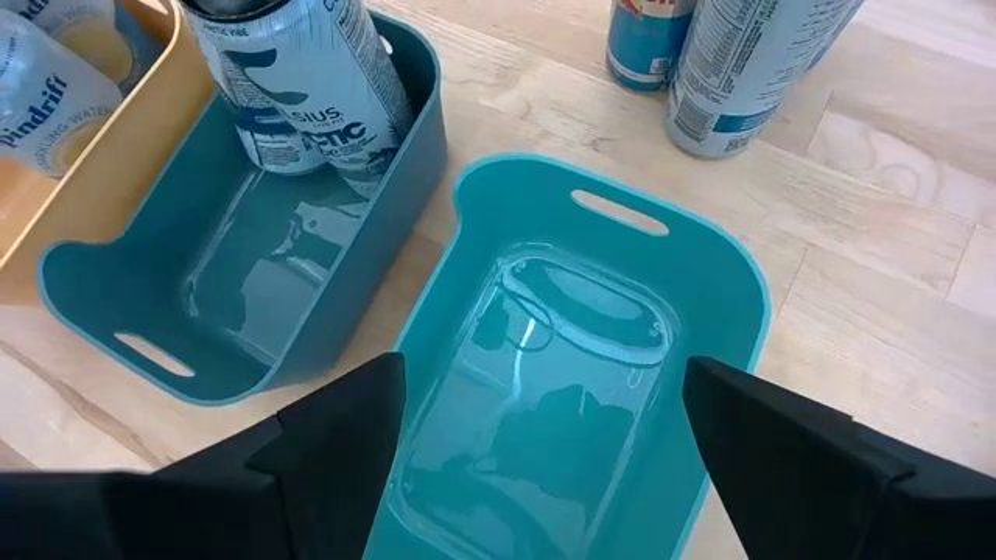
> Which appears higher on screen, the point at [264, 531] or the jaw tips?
The jaw tips.
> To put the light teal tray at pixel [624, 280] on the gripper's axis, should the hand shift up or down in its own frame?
Down.
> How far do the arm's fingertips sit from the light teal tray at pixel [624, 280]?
Around 18.2 cm.
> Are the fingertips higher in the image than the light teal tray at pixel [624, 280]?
No.
